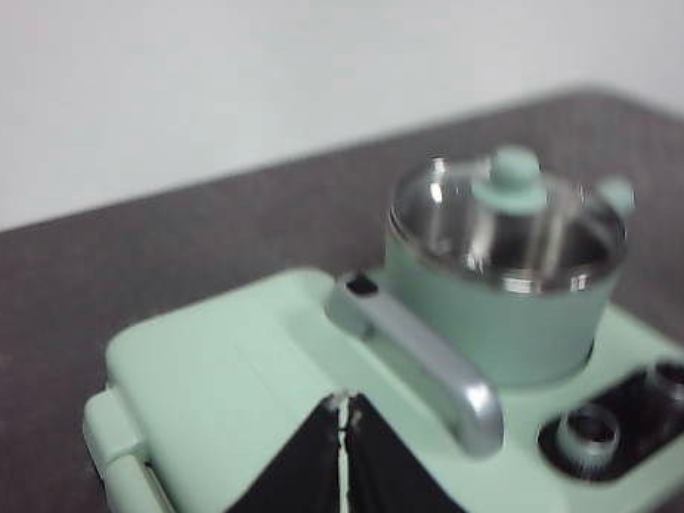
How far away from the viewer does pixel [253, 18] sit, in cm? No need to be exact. 72
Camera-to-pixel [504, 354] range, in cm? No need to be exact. 42
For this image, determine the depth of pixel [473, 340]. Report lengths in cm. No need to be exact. 42
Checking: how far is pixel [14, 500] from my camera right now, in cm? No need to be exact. 42
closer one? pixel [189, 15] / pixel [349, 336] pixel [349, 336]
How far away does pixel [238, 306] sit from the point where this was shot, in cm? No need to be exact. 45
